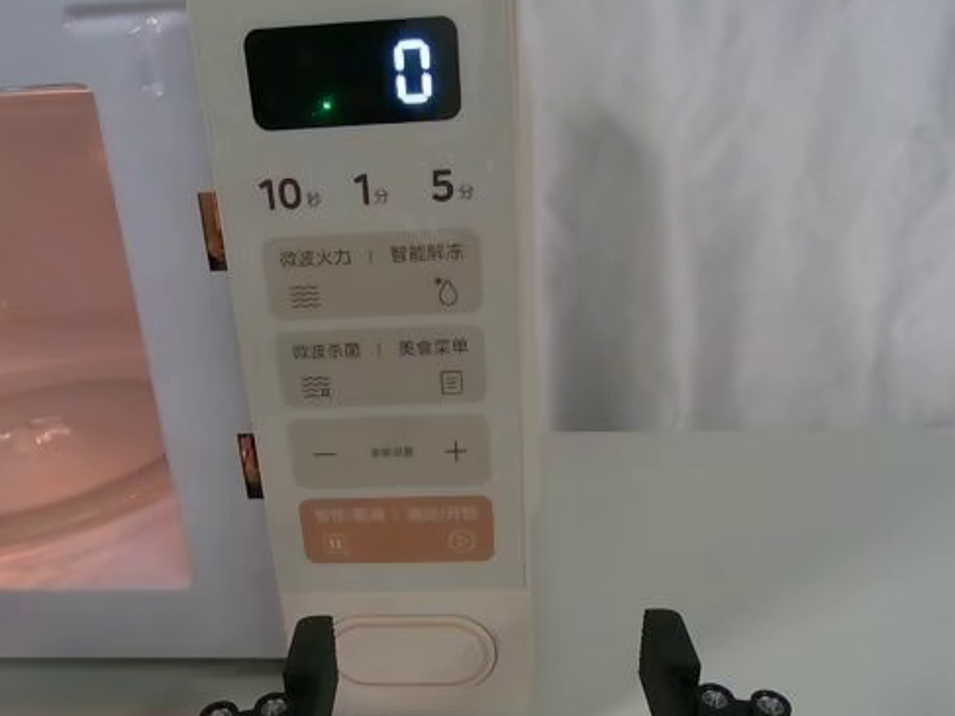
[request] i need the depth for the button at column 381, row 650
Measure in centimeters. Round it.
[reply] 25
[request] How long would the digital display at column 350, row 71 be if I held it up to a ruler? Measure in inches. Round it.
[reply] 2
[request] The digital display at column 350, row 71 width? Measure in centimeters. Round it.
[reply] 2
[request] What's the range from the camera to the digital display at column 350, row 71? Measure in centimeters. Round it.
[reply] 19
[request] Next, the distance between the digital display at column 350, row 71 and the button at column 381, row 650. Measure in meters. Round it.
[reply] 0.18
